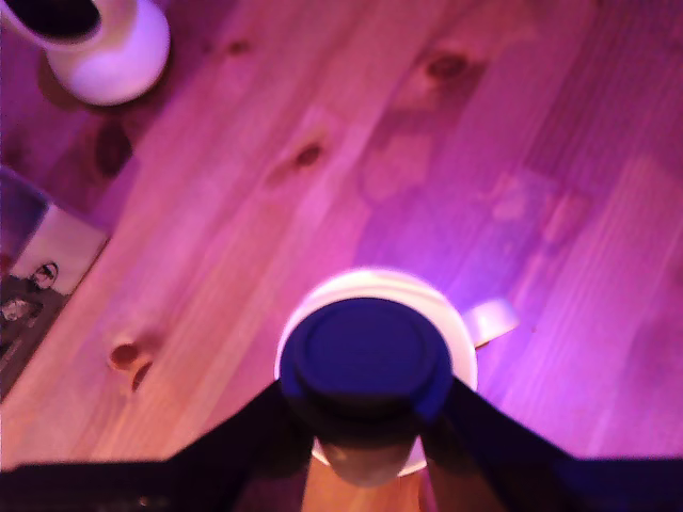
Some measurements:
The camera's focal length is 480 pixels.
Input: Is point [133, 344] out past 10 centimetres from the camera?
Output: Yes.
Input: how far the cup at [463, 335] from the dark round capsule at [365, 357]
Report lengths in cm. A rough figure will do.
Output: 12 centimetres.
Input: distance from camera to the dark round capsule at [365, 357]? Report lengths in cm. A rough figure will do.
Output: 8 centimetres.
